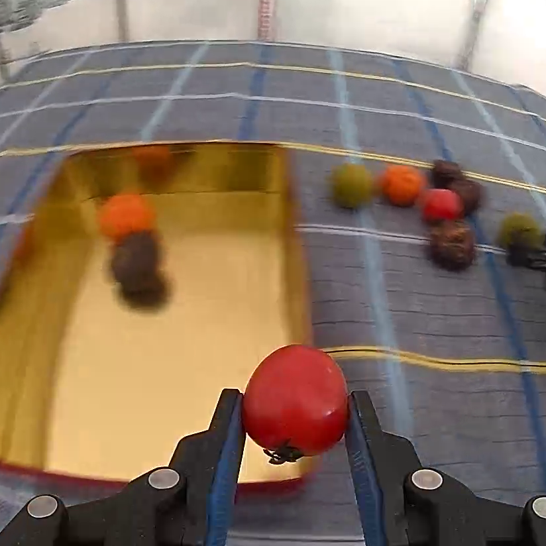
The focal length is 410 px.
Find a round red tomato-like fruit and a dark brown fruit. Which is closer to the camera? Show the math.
Round red tomato-like fruit: at (296, 410), depth ≈ 10.1 cm
Dark brown fruit: at (450, 237), depth ≈ 28.1 cm
Depths: 10.1 < 28.1
Answer: round red tomato-like fruit
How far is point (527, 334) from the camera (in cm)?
26.0
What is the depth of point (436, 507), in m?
0.065
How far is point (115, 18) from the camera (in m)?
0.908
